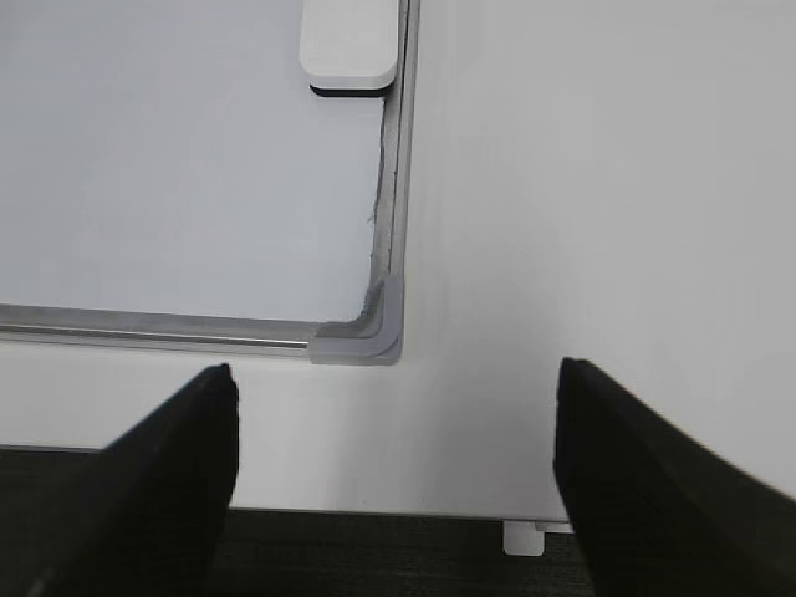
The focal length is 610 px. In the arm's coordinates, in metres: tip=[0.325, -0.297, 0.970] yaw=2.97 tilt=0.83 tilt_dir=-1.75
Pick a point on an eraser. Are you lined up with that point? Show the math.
Eraser: at (352, 44)
Going straight down, the gripper lands at: (386, 483)
Error right in the picture: about -0.018 m
Error up in the picture: about 0.257 m
Picture right, in the arm's axes = (cos(yaw), sin(yaw)) = (cos(2.97), sin(2.97)) = (-0.985, 0.171)
Picture up, in the arm's axes = (-sin(yaw), cos(yaw)) = (-0.171, -0.985)
Move = error right * picture right + error up * picture up = -0.018 * (-0.985, 0.171) + 0.257 * (-0.171, -0.985) = (-0.026, -0.256) m
Target = tip + move = (0.325, -0.297) + (-0.026, -0.256) = (0.299, -0.553) m
Length of the move = sqrt((-0.026)^2 + (-0.256)^2) = 0.257 m
Lined up (within 0.02 m)? 0.257 >= 0.02, so no
